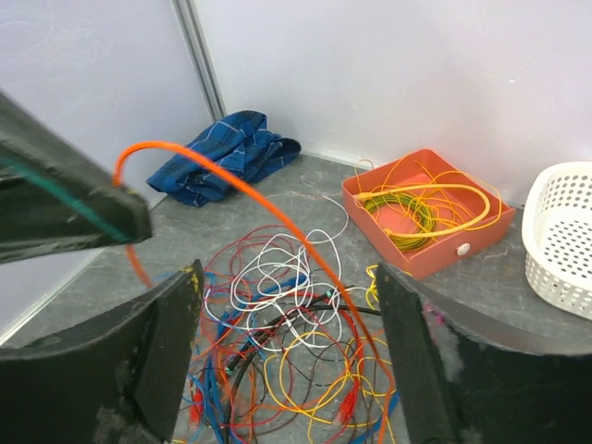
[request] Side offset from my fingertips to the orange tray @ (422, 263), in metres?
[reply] right by 0.181
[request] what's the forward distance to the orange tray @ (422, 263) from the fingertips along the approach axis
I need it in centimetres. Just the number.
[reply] 20.0
